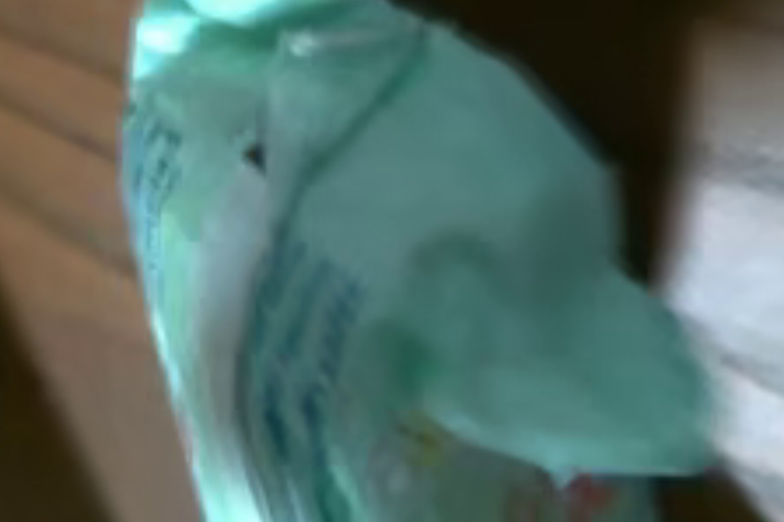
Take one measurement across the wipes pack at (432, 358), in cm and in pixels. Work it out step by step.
Real size ≈ 4.8 cm
Endpoints: (182, 427), (652, 299)
Apparent size = √((652 − 182)² + (427 − 299)²) = 487 px
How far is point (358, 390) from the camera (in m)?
0.09
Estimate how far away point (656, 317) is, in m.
0.12
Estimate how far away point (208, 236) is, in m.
0.10
